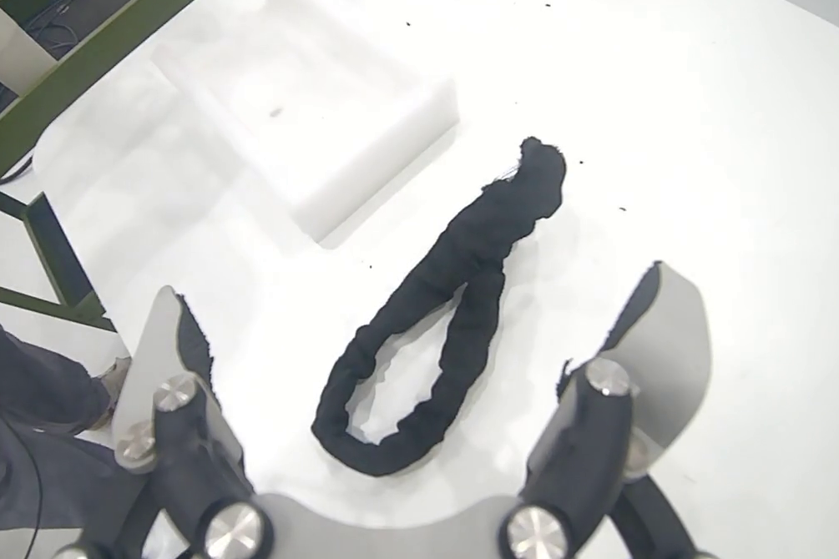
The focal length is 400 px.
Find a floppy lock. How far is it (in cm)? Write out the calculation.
Location: (481, 232)
Endpoints: (403, 278), (495, 332)
Span in the image = √((495 − 403)² + (332 − 278)²) = 107 px
Physical span ≈ 6.8 cm
Depth = focal length × physical span ÷ span in the image = 400 × 6.8 ÷ 107 = 25.4 cm
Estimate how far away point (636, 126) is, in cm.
29.3
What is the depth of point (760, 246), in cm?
24.7
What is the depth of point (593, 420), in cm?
7.3
